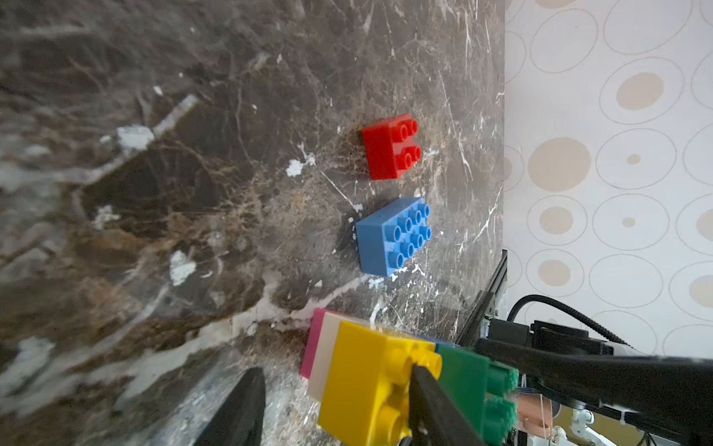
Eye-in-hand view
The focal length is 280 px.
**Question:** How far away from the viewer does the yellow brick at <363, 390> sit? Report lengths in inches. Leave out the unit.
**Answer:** 3.3

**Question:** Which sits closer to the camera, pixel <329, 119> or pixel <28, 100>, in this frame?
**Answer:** pixel <28, 100>

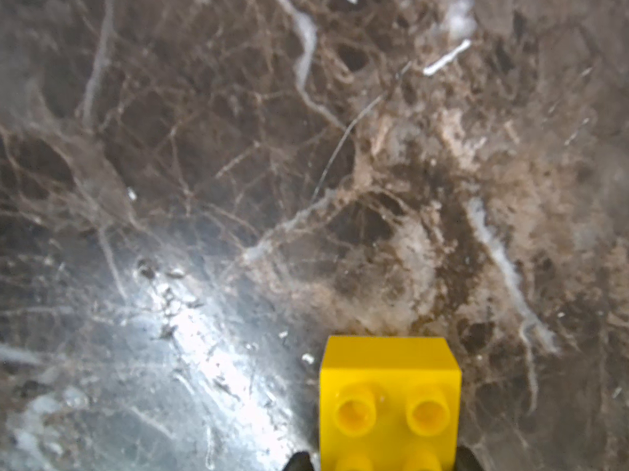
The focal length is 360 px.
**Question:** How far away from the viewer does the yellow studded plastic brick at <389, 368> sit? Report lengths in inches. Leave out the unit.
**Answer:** 3.1

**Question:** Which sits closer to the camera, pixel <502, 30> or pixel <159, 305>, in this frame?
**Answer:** pixel <502, 30>

